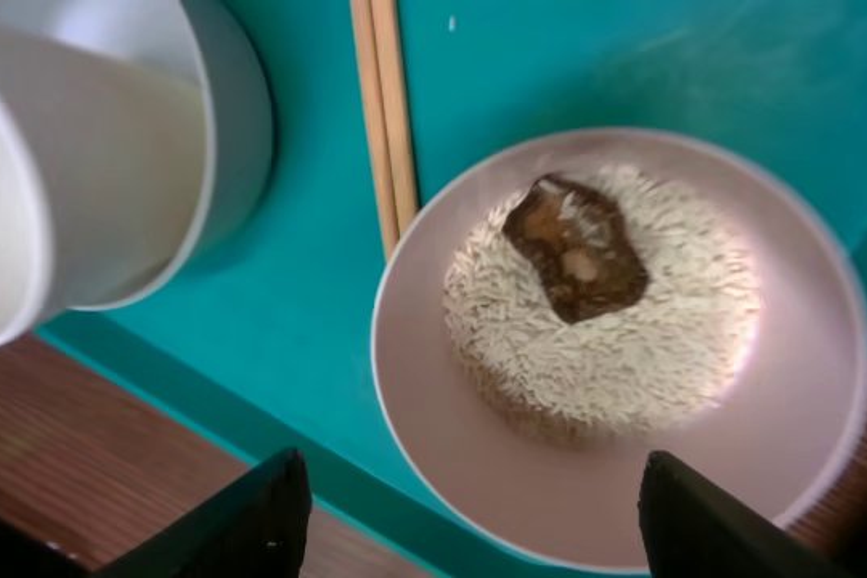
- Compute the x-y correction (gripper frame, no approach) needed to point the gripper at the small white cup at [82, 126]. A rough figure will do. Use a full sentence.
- It's 9 cm left and 6 cm up in the gripper's frame.
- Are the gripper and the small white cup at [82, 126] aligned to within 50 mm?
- nope
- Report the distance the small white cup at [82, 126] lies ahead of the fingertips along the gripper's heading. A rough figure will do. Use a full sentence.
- The remaining forward travel before the fingers are even with the small white cup at [82, 126] is 5 cm.
